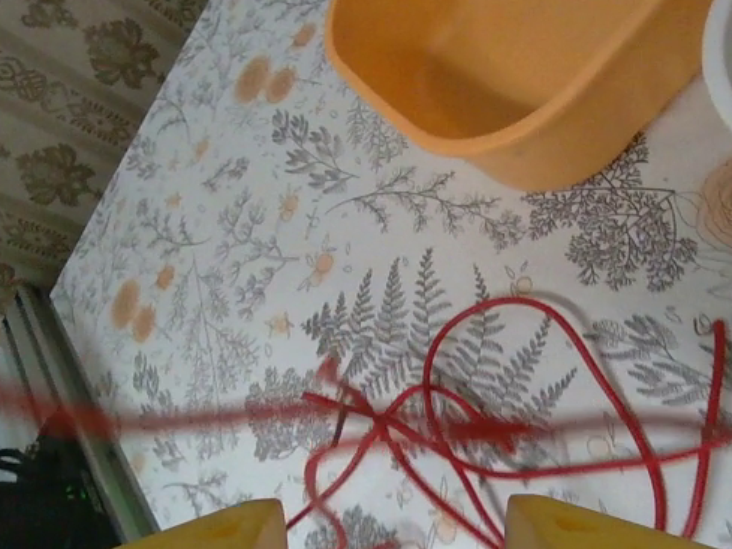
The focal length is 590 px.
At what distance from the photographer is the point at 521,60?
284mm

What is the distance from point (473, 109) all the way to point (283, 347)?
6.47 inches

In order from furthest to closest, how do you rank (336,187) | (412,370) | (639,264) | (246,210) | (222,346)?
(246,210) > (222,346) > (336,187) > (412,370) > (639,264)

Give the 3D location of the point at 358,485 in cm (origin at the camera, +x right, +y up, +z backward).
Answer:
(-0.4, -9.9, -27.0)

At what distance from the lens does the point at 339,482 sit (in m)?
0.278

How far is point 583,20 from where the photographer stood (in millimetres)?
268

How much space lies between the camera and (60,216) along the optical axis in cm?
63.1

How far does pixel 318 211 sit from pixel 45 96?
385 millimetres

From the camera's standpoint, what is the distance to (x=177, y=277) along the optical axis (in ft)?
1.416

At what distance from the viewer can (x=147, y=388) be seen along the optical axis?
0.412 m

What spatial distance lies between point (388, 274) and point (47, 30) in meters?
0.458

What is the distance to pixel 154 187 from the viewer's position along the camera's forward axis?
499 millimetres

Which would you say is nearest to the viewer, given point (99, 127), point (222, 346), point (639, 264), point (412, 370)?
point (639, 264)

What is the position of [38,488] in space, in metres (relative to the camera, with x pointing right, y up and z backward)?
(-0.217, -0.141, -0.384)

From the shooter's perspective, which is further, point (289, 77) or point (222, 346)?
point (289, 77)

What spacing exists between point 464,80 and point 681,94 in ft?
0.361

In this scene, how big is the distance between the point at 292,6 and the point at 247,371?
0.276 m

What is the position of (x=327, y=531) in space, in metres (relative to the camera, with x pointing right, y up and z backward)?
(-0.019, -0.122, -0.273)

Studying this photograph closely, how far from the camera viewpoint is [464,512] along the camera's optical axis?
0.231 m

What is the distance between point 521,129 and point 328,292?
0.161m

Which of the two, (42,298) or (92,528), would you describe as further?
(42,298)

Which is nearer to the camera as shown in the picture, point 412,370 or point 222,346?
point 412,370

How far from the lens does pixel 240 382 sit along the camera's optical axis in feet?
1.145
